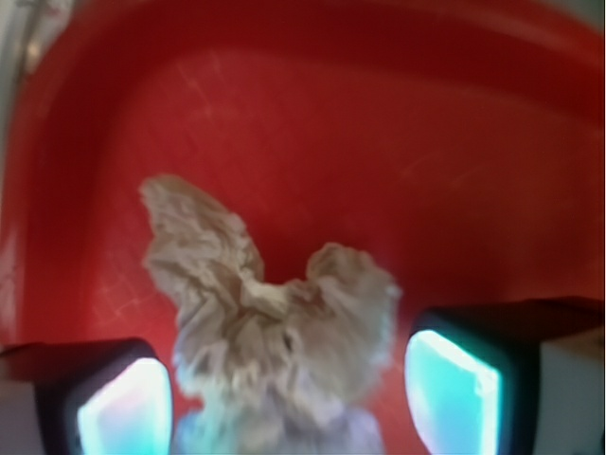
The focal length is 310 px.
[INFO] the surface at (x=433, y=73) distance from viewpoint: 0.068 metres
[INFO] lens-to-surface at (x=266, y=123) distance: 0.076 metres
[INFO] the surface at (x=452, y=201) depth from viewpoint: 0.071 metres
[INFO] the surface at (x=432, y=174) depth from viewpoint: 0.071 metres
